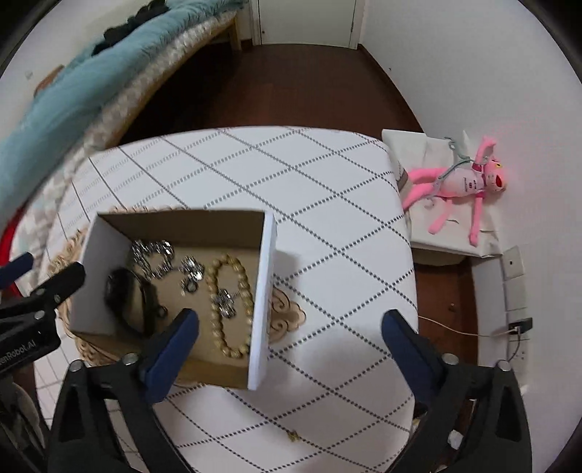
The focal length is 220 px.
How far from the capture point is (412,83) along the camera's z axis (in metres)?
0.79

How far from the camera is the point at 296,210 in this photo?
23.3 centimetres

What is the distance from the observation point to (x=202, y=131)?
0.28 m

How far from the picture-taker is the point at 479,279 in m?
0.53

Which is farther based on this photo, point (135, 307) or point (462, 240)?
point (462, 240)

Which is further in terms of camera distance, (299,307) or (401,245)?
(401,245)

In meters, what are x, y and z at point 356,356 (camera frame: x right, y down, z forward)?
(0.060, 0.099, 0.180)

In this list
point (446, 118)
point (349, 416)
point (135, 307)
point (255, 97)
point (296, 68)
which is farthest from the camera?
point (296, 68)

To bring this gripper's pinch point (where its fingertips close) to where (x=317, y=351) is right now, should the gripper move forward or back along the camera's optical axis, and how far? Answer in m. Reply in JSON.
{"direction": "forward", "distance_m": 0.054}

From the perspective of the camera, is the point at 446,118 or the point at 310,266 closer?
the point at 310,266

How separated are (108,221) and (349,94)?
1290 millimetres

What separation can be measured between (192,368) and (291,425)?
0.10 meters

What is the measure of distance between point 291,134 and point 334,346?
0.26m

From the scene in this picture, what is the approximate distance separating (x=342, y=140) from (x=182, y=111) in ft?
3.69

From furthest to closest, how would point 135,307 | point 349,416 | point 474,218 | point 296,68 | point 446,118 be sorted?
point 296,68, point 446,118, point 474,218, point 135,307, point 349,416

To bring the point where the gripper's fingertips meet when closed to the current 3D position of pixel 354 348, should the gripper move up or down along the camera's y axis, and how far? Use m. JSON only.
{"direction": "down", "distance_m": 0.055}

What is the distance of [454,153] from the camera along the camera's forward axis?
550mm

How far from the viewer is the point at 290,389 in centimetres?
17.0

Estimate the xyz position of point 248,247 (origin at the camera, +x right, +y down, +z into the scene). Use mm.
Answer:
(-39, 0, 209)

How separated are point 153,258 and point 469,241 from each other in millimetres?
700

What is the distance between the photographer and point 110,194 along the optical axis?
0.24 meters

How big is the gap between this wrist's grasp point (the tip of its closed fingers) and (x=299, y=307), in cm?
7.1

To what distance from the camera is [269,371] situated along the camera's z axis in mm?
176

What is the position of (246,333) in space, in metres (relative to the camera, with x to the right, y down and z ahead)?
(-0.039, 0.077, 0.185)

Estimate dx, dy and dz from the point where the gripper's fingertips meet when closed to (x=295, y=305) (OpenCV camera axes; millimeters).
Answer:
(4, 16, 69)

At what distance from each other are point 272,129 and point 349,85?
118.9 centimetres

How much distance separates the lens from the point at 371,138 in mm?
277
